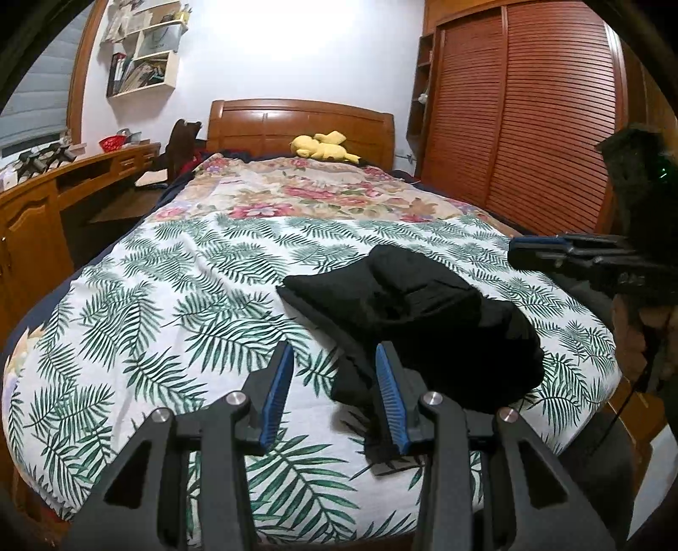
Can you see the slatted wardrobe? (yes/no)
Answer:
yes
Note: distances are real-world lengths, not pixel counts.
Kindly provide the distance between point x=500, y=171 and point x=493, y=188.
Answer:
roughly 4.0 in
Locate a yellow plush toy and estimate the distance from the camera (inches). Answer 'N/A' if you can't see it.
Answer:
x=321, y=146, 65.4 in
Guess how far the bed at x=178, y=296 is from the lens. Answer 'N/A' if you can't see it.
Answer:
roughly 13.5 in
